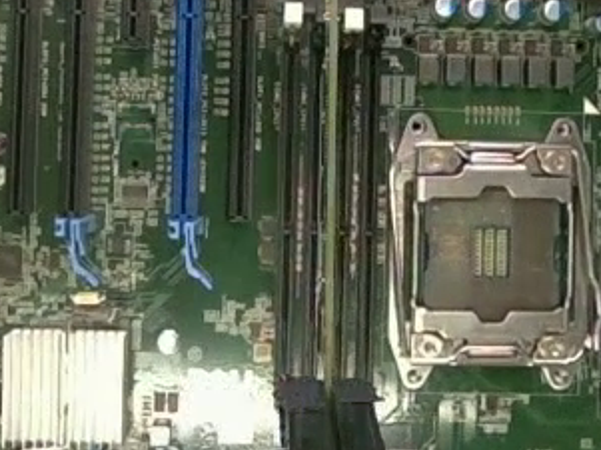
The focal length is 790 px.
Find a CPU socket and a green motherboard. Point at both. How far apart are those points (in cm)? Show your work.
CPU socket: at (496, 287), depth ≈ 29.7 cm
Green motherboard: at (162, 241), depth ≈ 29.7 cm
Offset in the image plane ≈ 12.7 cm
Depth offset = 29.7 - 29.7 = 0.0 cm
Total distance = √(offset in the image plane² + depth offset²) = √(12.7² + 0.0²) = 12.7 cm
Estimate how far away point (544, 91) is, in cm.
30.2
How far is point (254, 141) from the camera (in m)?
0.30
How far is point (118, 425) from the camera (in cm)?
28.5
